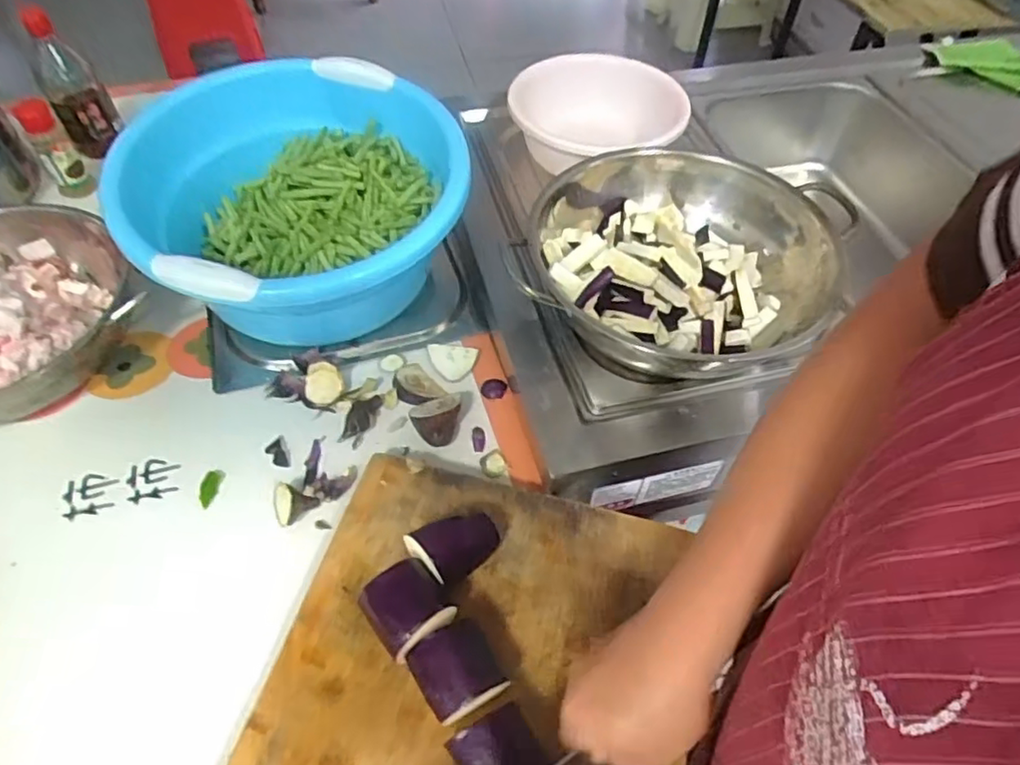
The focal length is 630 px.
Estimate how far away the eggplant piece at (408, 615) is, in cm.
49.1
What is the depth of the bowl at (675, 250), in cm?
67.4
